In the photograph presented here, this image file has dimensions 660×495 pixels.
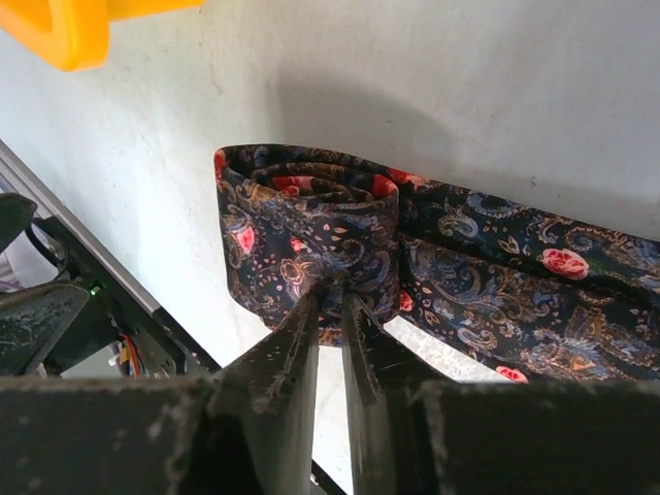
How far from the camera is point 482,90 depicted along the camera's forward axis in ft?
0.396

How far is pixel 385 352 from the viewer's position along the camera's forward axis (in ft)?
0.304

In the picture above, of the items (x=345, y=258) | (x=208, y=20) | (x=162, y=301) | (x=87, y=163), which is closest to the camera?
(x=345, y=258)

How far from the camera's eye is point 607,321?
0.382 ft

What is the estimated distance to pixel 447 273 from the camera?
0.468 feet

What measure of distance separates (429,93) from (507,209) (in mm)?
41

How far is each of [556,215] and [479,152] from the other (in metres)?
0.028

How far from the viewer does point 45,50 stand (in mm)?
136

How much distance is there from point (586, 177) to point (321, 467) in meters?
0.250

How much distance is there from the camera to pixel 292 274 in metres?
0.141

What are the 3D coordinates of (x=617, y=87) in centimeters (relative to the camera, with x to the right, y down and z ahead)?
(6.6, -3.7, 10.1)

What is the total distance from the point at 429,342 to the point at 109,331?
31.5 cm

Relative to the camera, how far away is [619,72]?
10.0 centimetres

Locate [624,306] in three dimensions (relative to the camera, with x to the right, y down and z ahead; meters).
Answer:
(0.076, 0.015, 0.113)

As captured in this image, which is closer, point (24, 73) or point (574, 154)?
point (574, 154)

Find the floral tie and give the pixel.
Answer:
(302, 222)

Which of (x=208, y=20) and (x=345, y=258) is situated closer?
(x=345, y=258)

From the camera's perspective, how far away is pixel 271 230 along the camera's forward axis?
13.8 centimetres
